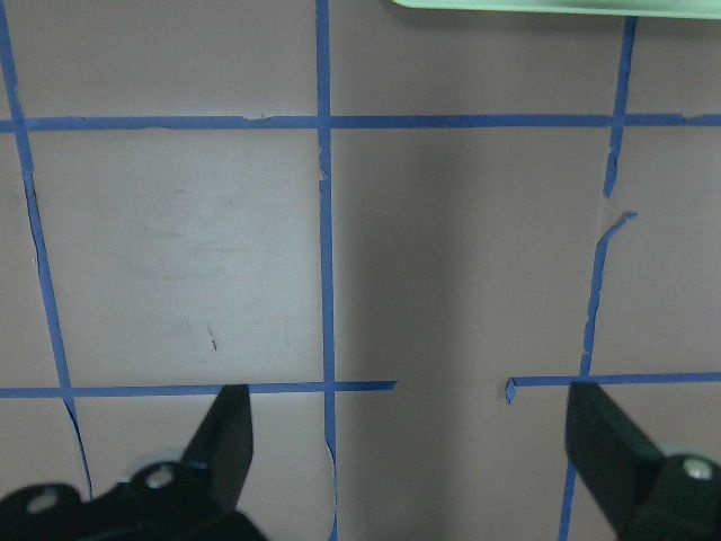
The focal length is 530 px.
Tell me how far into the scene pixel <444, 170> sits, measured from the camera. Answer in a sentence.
From the viewpoint of this photo, pixel <444, 170> is 0.44 m away.
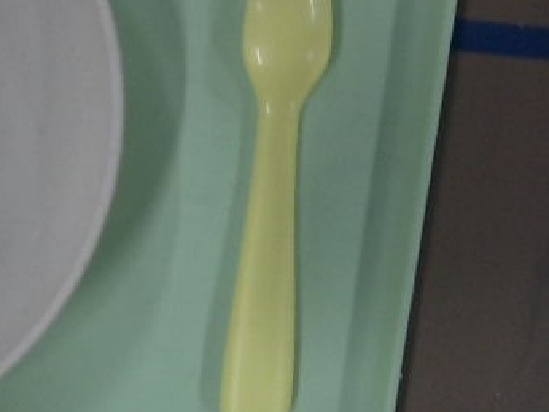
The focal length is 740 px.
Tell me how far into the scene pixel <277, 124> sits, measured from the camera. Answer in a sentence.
From the viewpoint of this photo, pixel <277, 124> is 0.22 m away.
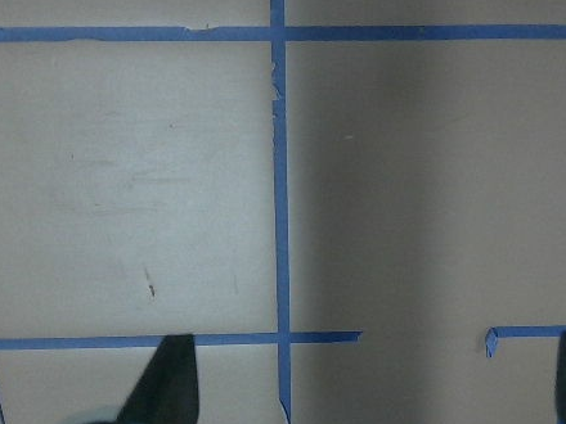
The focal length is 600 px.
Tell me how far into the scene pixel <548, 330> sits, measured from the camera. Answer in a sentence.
From the viewpoint of this photo, pixel <548, 330> is 0.48 m away.
